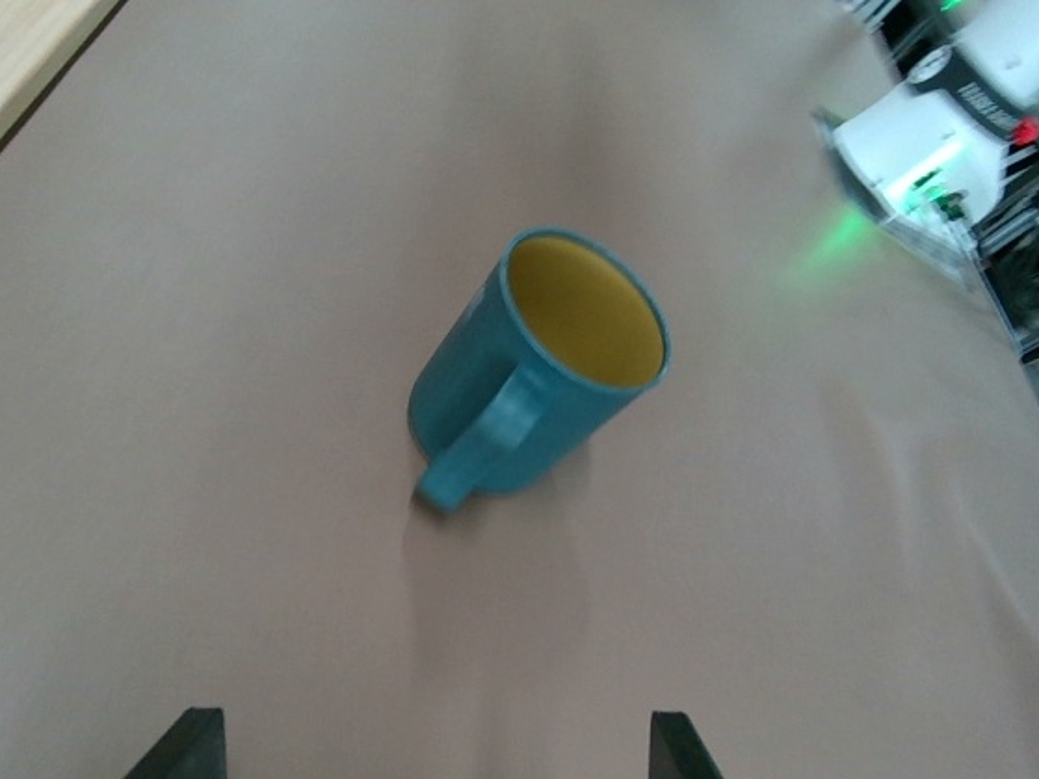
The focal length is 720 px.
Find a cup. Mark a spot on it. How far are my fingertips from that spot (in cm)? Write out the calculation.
Where the fingertips would meet: pixel (440, 726), depth ≈ 16.4 cm
Cup: pixel (486, 422), depth ≈ 26.0 cm
Ahead = object depth − fingertip depth = 26.0 − 16.4 = 9.6 cm
Right of the fingertips ≈ 1.1 cm
Down from the fingertips ≈ -7.3 cm
Distance = √(ahead² + right² + down²) = √(9.6² + 1.1² + (-7.3)²) = 12.1 cm
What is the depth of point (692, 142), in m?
0.652
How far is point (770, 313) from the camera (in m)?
0.561
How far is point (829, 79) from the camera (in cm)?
98.8
